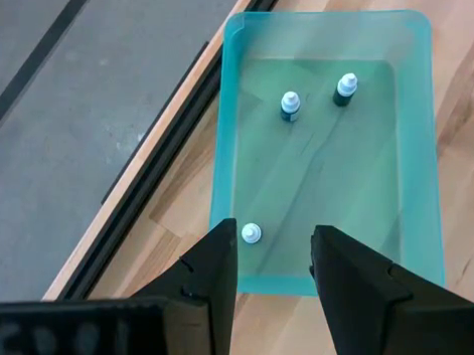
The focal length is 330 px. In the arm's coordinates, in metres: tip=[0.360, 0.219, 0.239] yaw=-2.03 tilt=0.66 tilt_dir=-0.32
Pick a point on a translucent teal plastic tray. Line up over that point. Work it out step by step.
Translucent teal plastic tray: pixel (336, 169)
Going straight down, the gripper lands at: (284, 265)
Offset right in the picture ≈ 0.057 m
Offset up in the picture ≈ 0.095 m
Picture right, in the arm's axes = (cos(yaw), sin(yaw)) = (cos(-2.03), sin(-2.03)) = (-0.443, -0.896)
Picture up, in the arm's axes = (-sin(yaw), cos(yaw)) = (0.896, -0.443)
Move = offset right * picture right + offset up * picture up = 0.057 * (-0.443, -0.896) + 0.095 * (0.896, -0.443) = (0.060, -0.093) m
Goal = tip + move = (0.360, 0.219) + (0.060, -0.093) = (0.420, 0.126) m
Length of the move = sqrt(0.060^2 + (-0.093)^2) = 0.111 m
Lined up already (within 0.02 m)? 0.111 >= 0.02, so no
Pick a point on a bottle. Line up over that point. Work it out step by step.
Bottle: pixel (347, 84)
Going straight down, the gripper lands at: (284, 265)
Offset right in the picture ≈ 0.067 m
Offset up in the picture ≈ 0.165 m
Picture right, in the arm's axes = (cos(yaw), sin(yaw)) = (cos(-2.03), sin(-2.03)) = (-0.443, -0.896)
Picture up, in the arm's axes = (-sin(yaw), cos(yaw)) = (0.896, -0.443)
Move = offset right * picture right + offset up * picture up = 0.067 * (-0.443, -0.896) + 0.165 * (0.896, -0.443) = (0.118, -0.133) m
Goal = tip + move = (0.360, 0.219) + (0.118, -0.133) = (0.478, 0.086) m
Length of the move = sqrt(0.118^2 + (-0.133)^2) = 0.178 m
Lined up already (within 0.02 m)? 0.178 >= 0.02, so no
